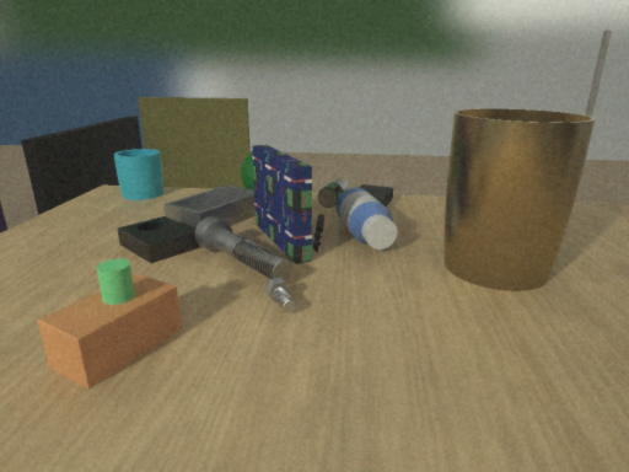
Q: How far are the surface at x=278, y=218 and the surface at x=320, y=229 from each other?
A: 5.7 cm
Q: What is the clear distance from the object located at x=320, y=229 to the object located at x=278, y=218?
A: 1.1 cm
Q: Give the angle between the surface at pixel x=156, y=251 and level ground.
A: 90 deg
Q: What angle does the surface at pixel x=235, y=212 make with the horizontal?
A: 90 deg
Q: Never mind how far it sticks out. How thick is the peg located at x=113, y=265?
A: 1.8 cm
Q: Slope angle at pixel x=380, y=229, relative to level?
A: 90 deg
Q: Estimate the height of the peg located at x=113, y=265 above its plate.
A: 2.2 cm
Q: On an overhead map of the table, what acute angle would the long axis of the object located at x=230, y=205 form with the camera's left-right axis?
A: 57 deg
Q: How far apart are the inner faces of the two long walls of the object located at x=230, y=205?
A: 4.6 cm
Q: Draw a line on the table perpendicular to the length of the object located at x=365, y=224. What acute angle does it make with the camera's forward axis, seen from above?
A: 78 deg
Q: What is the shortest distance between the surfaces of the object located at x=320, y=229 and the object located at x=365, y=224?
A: 1.6 cm
